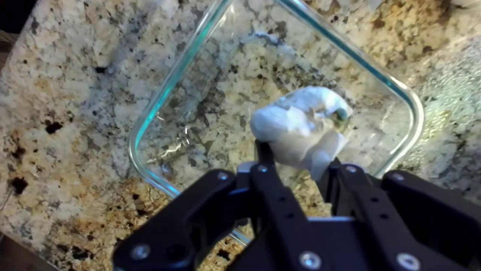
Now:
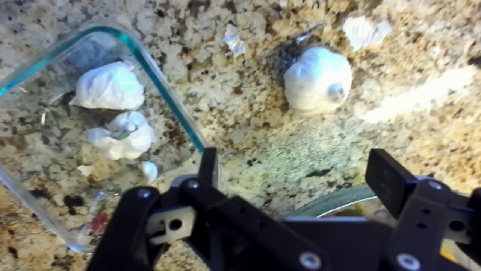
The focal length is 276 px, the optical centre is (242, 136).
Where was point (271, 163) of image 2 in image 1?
[449, 93]
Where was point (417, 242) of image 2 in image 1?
on the gripper
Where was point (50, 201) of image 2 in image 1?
hidden
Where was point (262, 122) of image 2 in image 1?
[421, 48]
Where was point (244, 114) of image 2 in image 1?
[396, 48]
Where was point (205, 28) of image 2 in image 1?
out of view
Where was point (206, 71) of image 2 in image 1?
[337, 17]
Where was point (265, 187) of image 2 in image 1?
[451, 128]
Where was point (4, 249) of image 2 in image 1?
out of view
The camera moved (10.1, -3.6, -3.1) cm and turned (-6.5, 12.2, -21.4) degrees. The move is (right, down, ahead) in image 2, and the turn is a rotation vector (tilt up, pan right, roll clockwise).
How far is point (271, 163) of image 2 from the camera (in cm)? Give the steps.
In image 1: (449, 93)
Lens distortion: small
Corrected for the turn = (449, 93) rotated by (6.5, -12.2, 21.4) degrees = (377, 128)
Parallax in x = 377 - 271 = 106 px
Pixels from centre = 377 - 242 = 135 px
Depth = (focal length × move right - pixels from centre × move ahead) / parallax = (276 × 10.1 - 135 × (-3.1)) / 106 = (2787.6 - (-418.5)) / 106 = 3206.1 / 106 = 30.2 cm
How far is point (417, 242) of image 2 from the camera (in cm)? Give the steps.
In image 1: it moves with the camera, so can't triangulate
Estimated depth ≈ 7.5 cm
